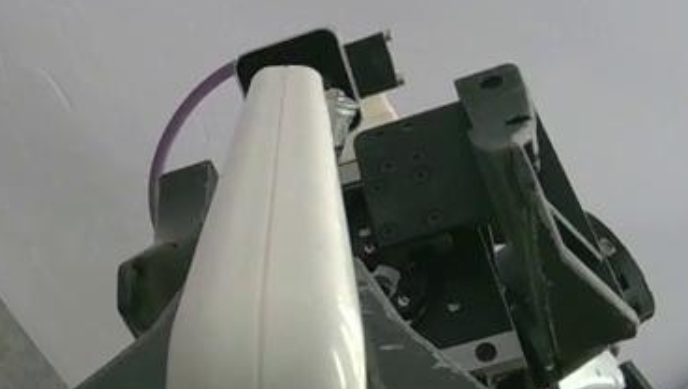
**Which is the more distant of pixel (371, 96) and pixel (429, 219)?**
Pixel (371, 96)

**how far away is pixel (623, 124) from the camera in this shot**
About 85.0 cm

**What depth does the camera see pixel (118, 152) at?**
About 81.8 cm

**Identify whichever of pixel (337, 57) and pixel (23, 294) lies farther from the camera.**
Pixel (23, 294)

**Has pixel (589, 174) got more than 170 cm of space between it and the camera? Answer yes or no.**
No

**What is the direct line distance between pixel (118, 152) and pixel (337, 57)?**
About 56.0 cm

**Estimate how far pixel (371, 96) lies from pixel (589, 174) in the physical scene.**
About 59.3 cm

